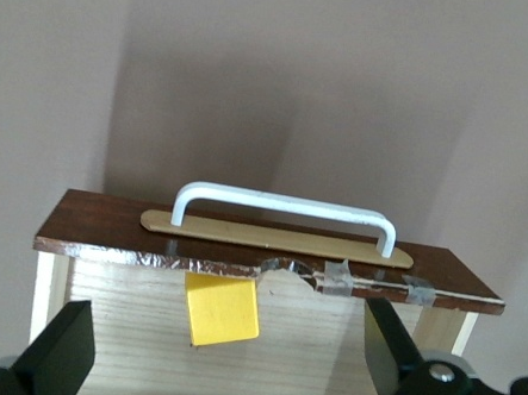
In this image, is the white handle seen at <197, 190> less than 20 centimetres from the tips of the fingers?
Yes.
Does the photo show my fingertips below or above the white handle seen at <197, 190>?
The fingertips appear below the white handle seen at <197, 190> in the photo.
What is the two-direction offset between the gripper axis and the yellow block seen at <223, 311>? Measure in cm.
Move the gripper 1.3 centimetres left and 7.8 centimetres down.
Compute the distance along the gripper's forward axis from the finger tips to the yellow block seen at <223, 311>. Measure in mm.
I'd say 150 millimetres.
